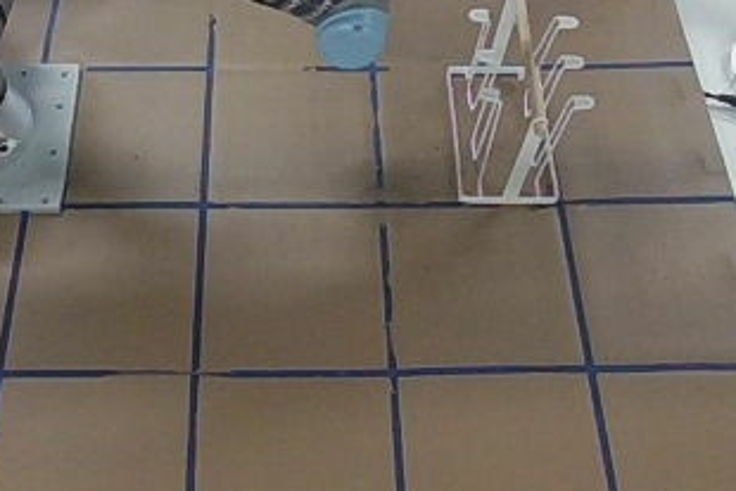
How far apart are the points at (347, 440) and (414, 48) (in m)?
0.61
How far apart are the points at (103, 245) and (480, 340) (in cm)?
49.9
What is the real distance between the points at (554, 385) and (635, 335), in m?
0.13
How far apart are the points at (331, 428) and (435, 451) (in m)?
0.12
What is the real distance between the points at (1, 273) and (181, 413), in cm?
30.7
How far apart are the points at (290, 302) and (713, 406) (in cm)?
51.7
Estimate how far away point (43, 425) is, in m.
1.03
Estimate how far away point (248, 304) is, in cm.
110.6
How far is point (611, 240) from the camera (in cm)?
114.8
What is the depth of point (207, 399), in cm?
104.6
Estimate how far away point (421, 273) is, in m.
1.12
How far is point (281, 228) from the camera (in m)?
1.16
